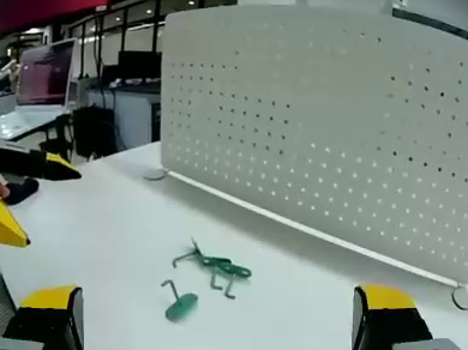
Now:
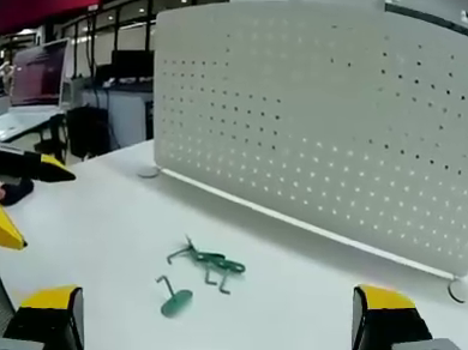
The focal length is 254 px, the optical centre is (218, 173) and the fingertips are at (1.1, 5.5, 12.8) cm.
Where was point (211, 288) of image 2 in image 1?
[217, 293]
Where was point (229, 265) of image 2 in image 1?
[236, 270]
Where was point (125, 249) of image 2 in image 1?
[130, 252]
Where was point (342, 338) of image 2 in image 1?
[346, 344]
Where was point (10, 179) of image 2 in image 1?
[14, 178]
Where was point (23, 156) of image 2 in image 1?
[28, 154]
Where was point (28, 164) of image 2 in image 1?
[33, 163]
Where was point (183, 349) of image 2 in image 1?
out of view
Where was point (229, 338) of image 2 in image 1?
[234, 343]
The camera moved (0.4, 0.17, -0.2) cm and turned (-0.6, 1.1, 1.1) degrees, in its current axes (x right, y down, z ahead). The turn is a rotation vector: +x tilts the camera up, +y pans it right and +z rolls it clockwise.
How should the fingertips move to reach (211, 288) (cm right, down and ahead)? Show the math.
In image 1: (217, 293)
Lens distortion: too large to triangulate
Depth ≈ 29.4 cm
Right of the camera ≈ -0.8 cm
Down from the camera ≈ 14.5 cm
From the fingertips = (right, down, depth) − fingertips = (-0.8, 14.5, 29.4) − (1.1, 5.5, 12.8) = (-1.9, 9.0, 16.6) cm
Between the fingers? no
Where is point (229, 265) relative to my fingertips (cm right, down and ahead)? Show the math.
In image 1: (236, 270)
Lens distortion: small
With the camera's turn undone = (236, 270) rotated by (0.6, -1.1, -1.1) degrees = (233, 267)
Shift in x = 233 − 229 = 4 px, too small to triangulate
Depth ≈ 31.9 cm
Right of the camera ≈ 1.5 cm
Down from the camera ≈ 12.2 cm
From the fingertips = (right, down, depth) − fingertips = (1.5, 12.2, 31.9) − (1.1, 5.5, 12.8) = (0.4, 6.7, 19.1) cm
Between the fingers? no
